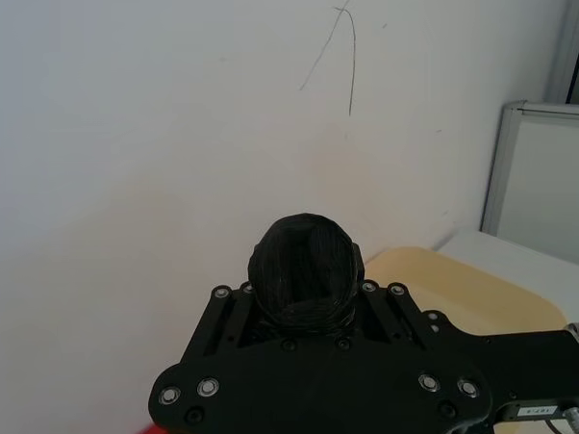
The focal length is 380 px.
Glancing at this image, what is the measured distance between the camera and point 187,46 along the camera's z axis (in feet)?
0.930

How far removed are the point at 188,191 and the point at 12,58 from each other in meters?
0.147

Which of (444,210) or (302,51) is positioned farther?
(444,210)

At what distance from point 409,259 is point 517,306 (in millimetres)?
166

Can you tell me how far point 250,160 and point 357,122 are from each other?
0.168 metres

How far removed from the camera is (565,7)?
2.945ft

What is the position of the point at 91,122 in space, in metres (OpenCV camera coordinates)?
(-0.132, -0.063, 0.254)

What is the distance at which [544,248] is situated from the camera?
85.5 cm

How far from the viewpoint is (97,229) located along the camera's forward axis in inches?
10.98

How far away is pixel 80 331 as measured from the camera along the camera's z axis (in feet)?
0.950

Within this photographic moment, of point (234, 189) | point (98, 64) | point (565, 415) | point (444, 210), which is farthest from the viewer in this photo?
point (444, 210)

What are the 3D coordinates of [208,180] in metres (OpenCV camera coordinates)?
(-0.071, -0.032, 0.335)

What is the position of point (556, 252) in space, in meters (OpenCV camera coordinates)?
(0.607, 0.081, 0.843)

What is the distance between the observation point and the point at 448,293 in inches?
22.55

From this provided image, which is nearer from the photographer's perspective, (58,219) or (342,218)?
(58,219)

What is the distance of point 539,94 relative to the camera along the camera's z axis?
96.7 cm

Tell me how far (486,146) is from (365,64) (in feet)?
1.633

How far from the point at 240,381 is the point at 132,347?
259mm

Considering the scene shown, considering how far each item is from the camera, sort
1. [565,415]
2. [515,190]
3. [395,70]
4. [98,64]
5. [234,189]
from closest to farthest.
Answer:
[565,415] → [98,64] → [234,189] → [395,70] → [515,190]

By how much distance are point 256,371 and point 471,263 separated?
0.722 meters

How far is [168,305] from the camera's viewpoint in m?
0.341

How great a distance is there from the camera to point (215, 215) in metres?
0.353
